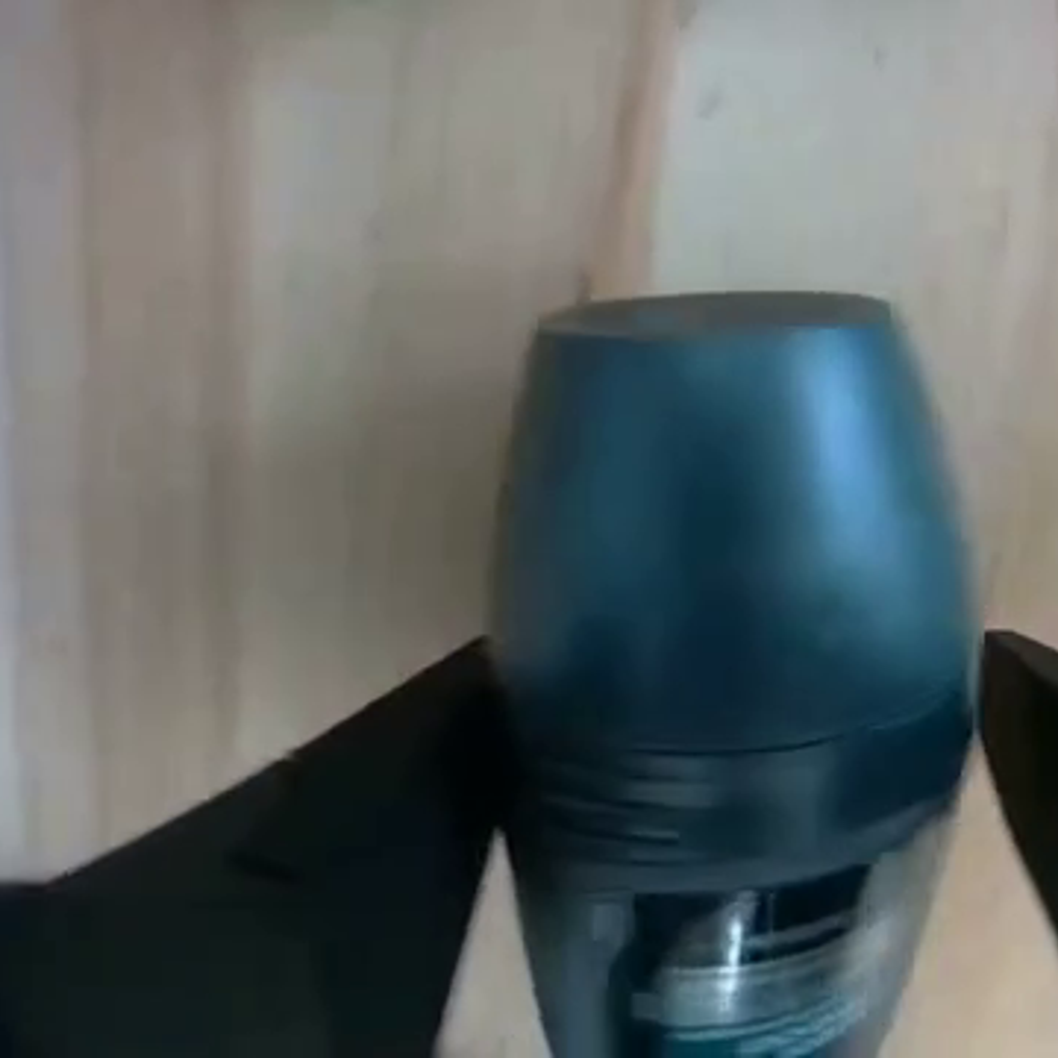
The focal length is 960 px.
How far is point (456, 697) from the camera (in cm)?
8.8
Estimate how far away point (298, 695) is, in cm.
11.4
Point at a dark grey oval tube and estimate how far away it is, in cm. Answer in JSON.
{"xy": [739, 530], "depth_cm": 8.3}
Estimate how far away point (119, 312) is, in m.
0.104
